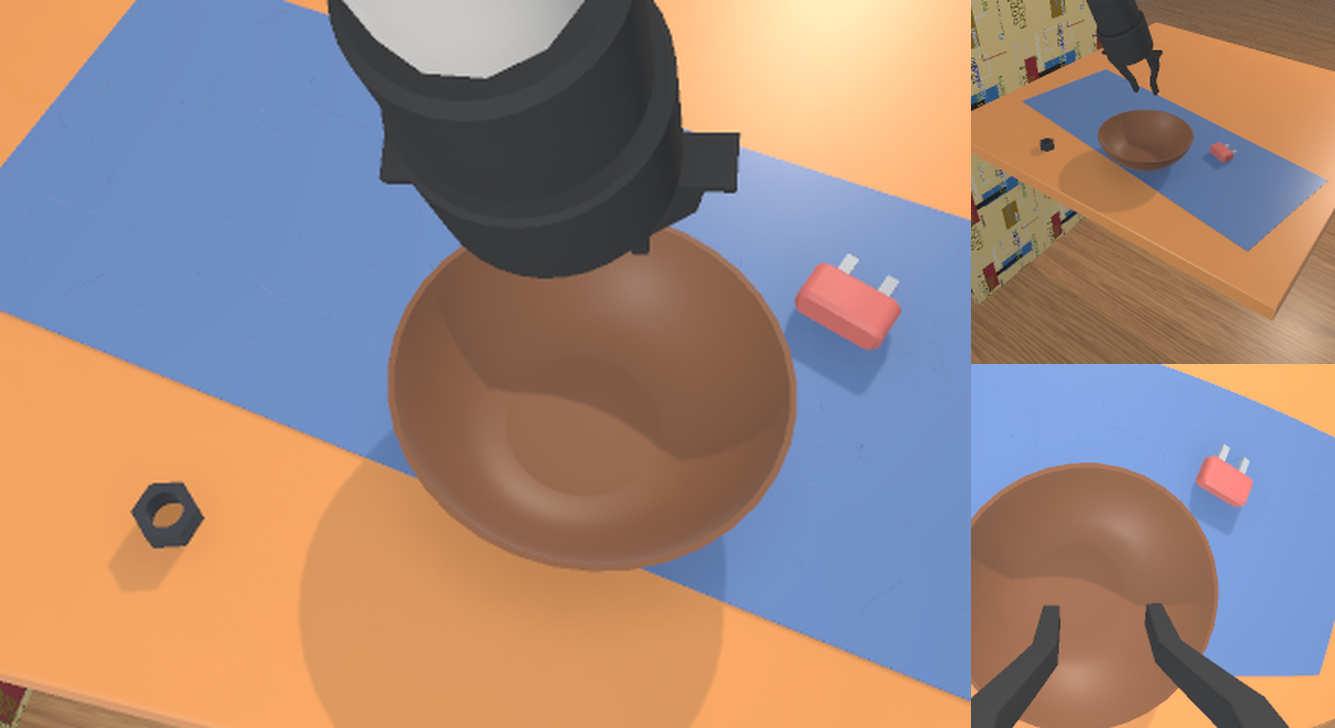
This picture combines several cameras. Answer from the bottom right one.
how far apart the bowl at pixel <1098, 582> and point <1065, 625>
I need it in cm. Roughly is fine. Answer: about 4 cm
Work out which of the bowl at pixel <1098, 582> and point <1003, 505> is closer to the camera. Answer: point <1003, 505>
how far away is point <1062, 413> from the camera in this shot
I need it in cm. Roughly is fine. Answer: about 26 cm
